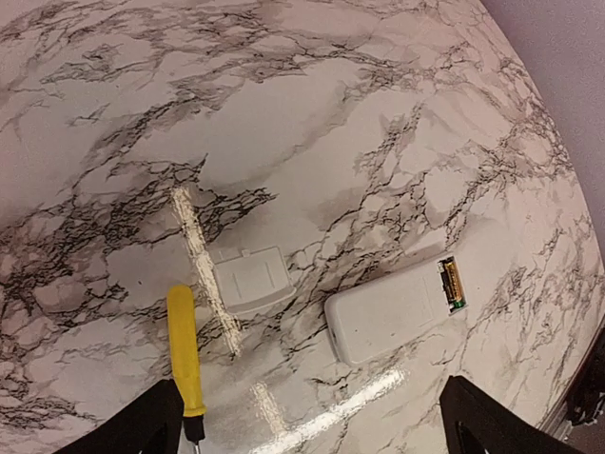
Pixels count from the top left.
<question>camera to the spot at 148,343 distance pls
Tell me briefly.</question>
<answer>The spot at 148,343 sits 0.180 meters from the camera.</answer>
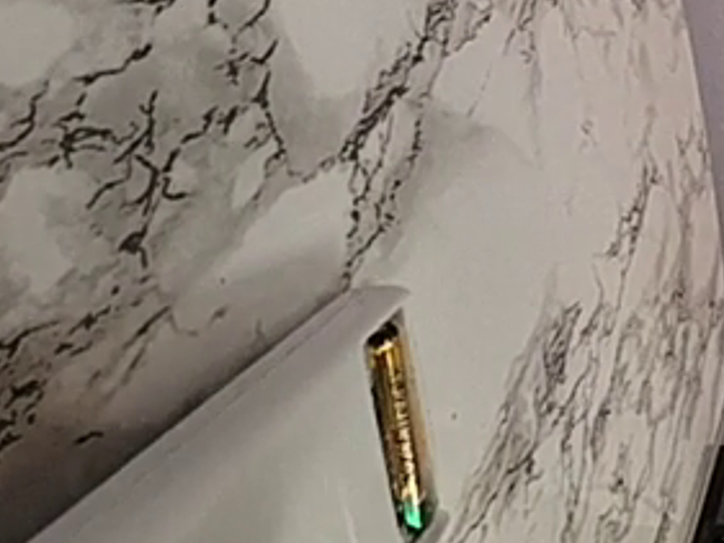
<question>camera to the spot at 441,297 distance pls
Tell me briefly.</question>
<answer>The spot at 441,297 sits 0.208 meters from the camera.</answer>
